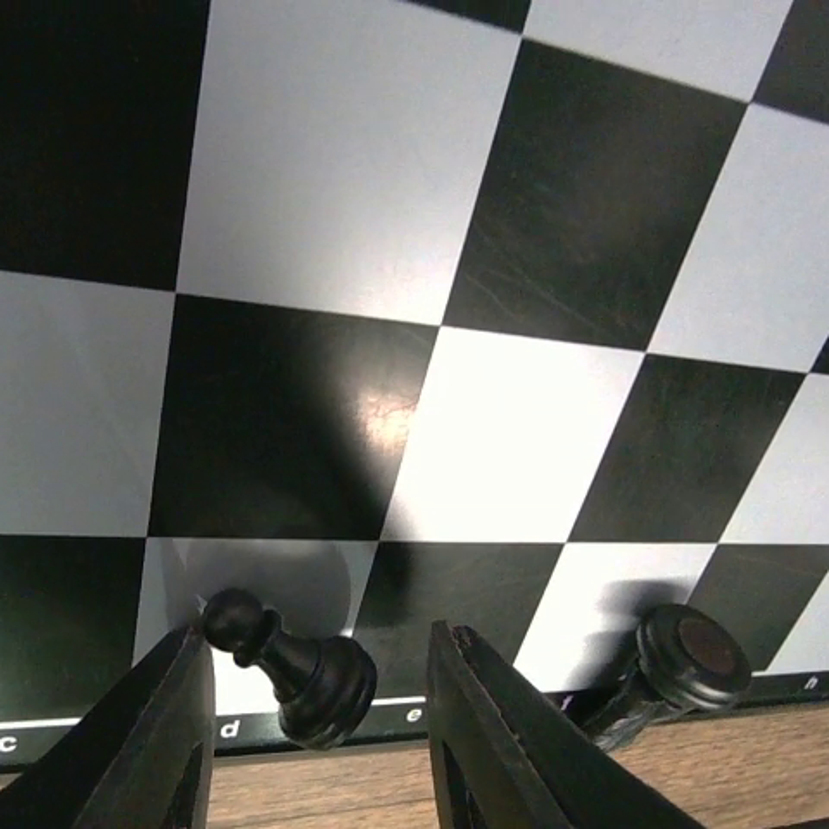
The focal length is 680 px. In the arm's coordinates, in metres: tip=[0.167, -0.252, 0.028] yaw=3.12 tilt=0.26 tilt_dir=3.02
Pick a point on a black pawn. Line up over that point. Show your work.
Black pawn: at (323, 677)
Going straight down, the gripper lands at: (322, 666)
Offset right in the picture: about -0.001 m
Offset up in the picture: about 0.001 m
Picture right, in the arm's axes = (cos(yaw), sin(yaw)) = (cos(3.12), sin(3.12)) = (-1.000, 0.022)
Picture up, in the arm's axes = (-sin(yaw), cos(yaw)) = (-0.022, -1.000)
Move = offset right * picture right + offset up * picture up = -0.001 * (-1.000, 0.022) + 0.001 * (-0.022, -1.000) = (0.001, -0.001) m
New position = tip + move = (0.167, -0.252) + (0.001, -0.001) = (0.168, -0.253) m
Length of the move = sqrt(0.001^2 + (-0.001)^2) = 0.001 m
Lined up already (within 0.02 m)? 0.001 < 0.02, so yes
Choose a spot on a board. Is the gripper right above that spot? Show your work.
Board: at (389, 318)
Going straight down, the gripper lands at: (322, 666)
Offset right in the picture: about 0.010 m
Offset up in the picture: about 0.049 m
Picture right, in the arm's axes = (cos(yaw), sin(yaw)) = (cos(3.12), sin(3.12)) = (-1.000, 0.022)
Picture up, in the arm's axes = (-sin(yaw), cos(yaw)) = (-0.022, -1.000)
Move = offset right * picture right + offset up * picture up = 0.010 * (-1.000, 0.022) + 0.049 * (-0.022, -1.000) = (-0.011, -0.049) m
New position = tip + move = (0.167, -0.252) + (-0.011, -0.049) = (0.156, -0.301) m
Length of the move = sqrt((-0.011)^2 + (-0.049)^2) = 0.050 m
Lined up (within 0.02 m)? 0.050 >= 0.02, so no
